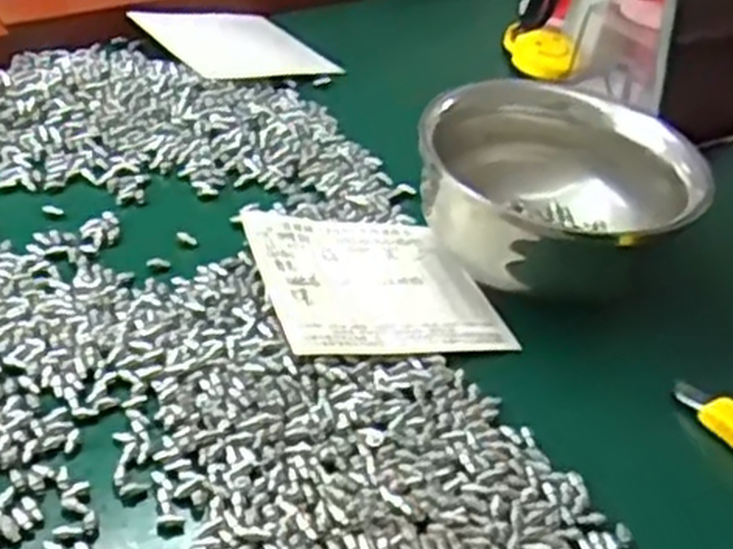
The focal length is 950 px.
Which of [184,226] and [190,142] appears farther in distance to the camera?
[190,142]

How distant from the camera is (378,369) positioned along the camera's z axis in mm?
396

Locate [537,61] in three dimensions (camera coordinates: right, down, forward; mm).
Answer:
(107, -135, 635)

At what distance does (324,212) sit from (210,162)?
6.9 centimetres

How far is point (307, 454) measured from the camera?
1.156 ft

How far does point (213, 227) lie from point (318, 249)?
0.058 metres

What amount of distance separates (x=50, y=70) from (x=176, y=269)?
171 mm

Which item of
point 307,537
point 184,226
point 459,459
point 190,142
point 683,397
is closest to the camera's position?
point 307,537

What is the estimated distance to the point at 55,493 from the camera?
32.2 cm

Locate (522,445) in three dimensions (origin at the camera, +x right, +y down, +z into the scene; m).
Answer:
(0.060, 0.067, 0.377)

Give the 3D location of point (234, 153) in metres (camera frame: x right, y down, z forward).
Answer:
(-0.071, -0.065, 0.508)

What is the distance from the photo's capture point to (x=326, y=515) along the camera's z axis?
33.1cm

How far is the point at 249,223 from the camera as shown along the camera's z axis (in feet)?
1.415

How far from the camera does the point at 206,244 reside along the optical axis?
45.2 centimetres

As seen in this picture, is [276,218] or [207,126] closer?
[276,218]

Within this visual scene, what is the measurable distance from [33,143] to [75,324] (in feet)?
0.473

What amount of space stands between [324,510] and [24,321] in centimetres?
15.3

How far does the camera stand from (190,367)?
0.371m

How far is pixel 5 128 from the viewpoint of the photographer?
0.489m

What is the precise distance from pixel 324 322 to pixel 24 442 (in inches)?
5.21

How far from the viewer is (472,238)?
423 mm

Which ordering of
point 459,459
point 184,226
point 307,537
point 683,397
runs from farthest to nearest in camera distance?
point 184,226 > point 683,397 > point 459,459 > point 307,537

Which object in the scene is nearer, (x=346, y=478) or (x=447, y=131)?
(x=346, y=478)
